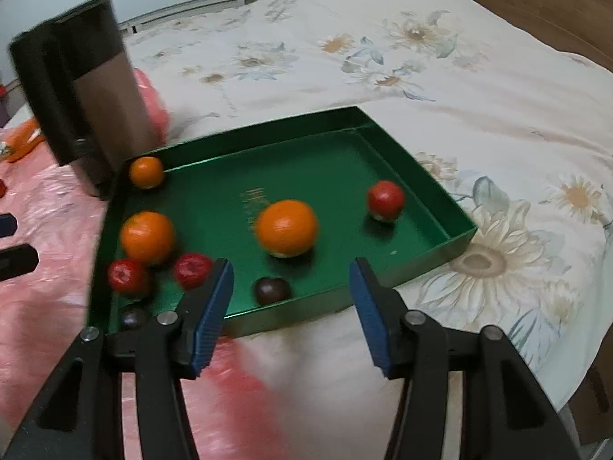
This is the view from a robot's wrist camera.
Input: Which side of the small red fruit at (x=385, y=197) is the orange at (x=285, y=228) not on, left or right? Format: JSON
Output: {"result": "right"}
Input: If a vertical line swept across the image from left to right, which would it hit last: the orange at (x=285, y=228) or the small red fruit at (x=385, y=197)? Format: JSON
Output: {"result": "the small red fruit"}
